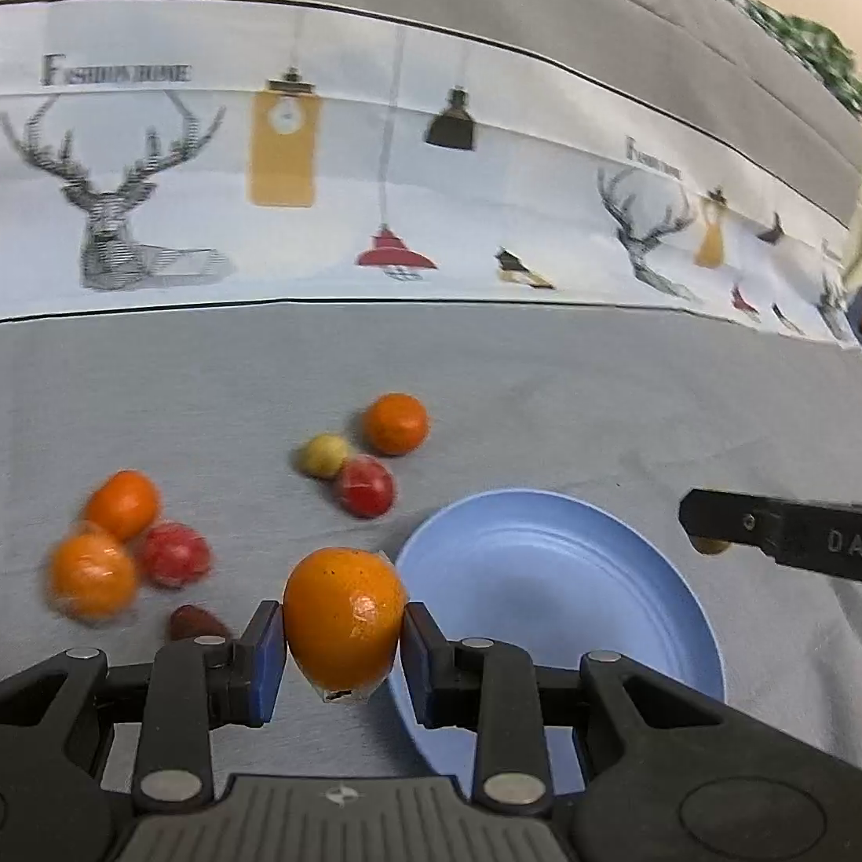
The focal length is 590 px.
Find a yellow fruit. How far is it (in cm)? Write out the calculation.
Pixel: (326, 451)
Endpoints: (310, 475), (336, 435)
Size in the image = √((336 − 310)² + (475 − 435)²) = 48 px
Real size ≈ 2.7 cm
Distance from the camera = focal length × real size / size in the image = 590 × 2.7 / 48 = 33.2 cm
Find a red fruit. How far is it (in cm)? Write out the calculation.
Pixel: (173, 551)
Endpoints: (141, 555), (211, 555)
Size in the image = 211 − 141 = 70 px
Real size ≈ 3.2 cm
Distance from the camera = focal length × real size / size in the image = 590 × 3.2 / 70 = 27.0 cm
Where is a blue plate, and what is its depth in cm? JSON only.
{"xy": [544, 572], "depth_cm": 31.2}
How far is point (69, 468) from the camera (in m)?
0.294
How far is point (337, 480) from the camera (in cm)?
32.5
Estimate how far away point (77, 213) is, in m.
0.422
